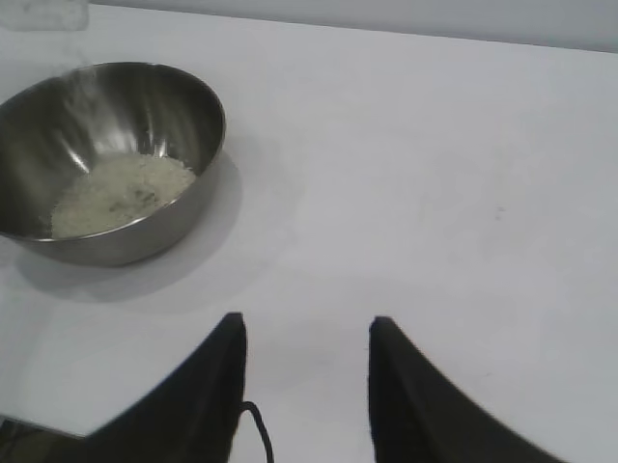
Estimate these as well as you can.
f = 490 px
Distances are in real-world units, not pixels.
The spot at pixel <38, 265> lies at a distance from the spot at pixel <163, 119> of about 17 centimeters.
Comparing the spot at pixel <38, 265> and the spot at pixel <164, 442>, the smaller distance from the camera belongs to the spot at pixel <164, 442>.
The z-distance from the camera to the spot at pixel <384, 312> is 38 centimeters.
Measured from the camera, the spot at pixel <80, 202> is 45 centimeters away.
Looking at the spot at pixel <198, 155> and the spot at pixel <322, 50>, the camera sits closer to the spot at pixel <198, 155>.
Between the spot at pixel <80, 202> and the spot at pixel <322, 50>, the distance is 34 centimeters.
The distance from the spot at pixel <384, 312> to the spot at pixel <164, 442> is 32 centimeters.
